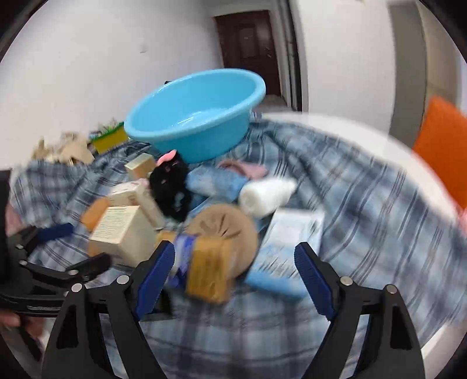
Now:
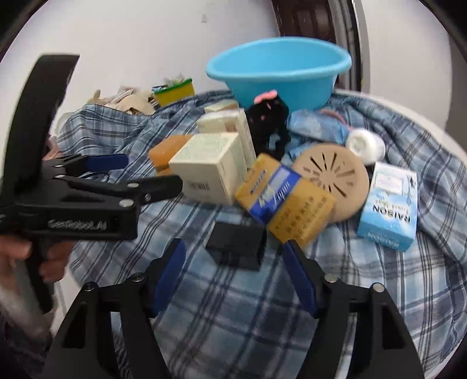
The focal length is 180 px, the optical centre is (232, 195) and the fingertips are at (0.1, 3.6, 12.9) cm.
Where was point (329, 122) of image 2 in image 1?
[223, 178]
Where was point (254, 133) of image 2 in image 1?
[159, 195]
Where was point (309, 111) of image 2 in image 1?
[207, 167]
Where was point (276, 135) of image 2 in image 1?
[180, 193]
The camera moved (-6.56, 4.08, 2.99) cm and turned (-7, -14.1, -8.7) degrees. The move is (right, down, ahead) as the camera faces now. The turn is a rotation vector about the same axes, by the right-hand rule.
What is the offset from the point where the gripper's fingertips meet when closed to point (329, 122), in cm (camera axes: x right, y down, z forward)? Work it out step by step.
Match in image 1: (223, 178)
Lens distortion: too large to triangulate
Estimated depth ~ 17.0 cm
Right of the camera ~ 11.1 cm
Down from the camera ~ -8.4 cm
Offset = (right, down, depth) - fingertips = (11.1, -8.4, 17.0) - (0.1, 3.6, 12.9) = (11.0, -12.0, 4.1) cm
Would closing now pinch that exact spot? no
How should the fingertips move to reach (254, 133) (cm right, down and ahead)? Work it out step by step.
Match in image 1: (159, 195)
Lens distortion: too large to triangulate
Estimated depth ~ 21.7 cm
Right of the camera ~ 2.8 cm
Down from the camera ~ -8.0 cm
Offset = (right, down, depth) - fingertips = (2.8, -8.0, 21.7) - (0.1, 3.6, 12.9) = (2.7, -11.6, 8.8) cm
Would closing now pinch that exact spot? no
